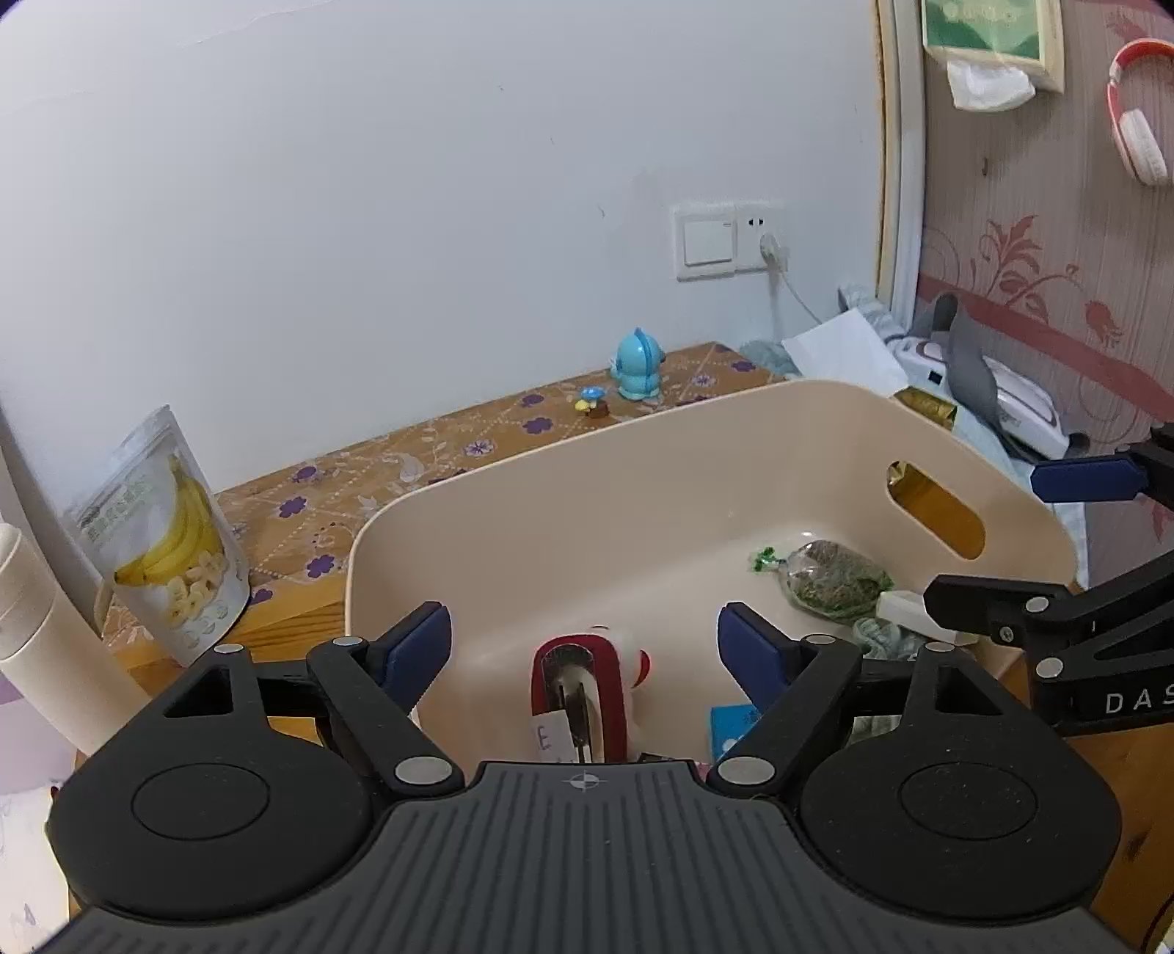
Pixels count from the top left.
| object length the blue figurine located at (x=637, y=362) | 7.2 centimetres |
| closer to camera (the blue figurine located at (x=637, y=362) vs the beige tub located at (x=637, y=525)) | the beige tub |
| lens-to-banana chip pouch located at (x=152, y=528) distance | 28.2 centimetres |
| object width the blue figurine located at (x=637, y=362) | 4.6 centimetres |
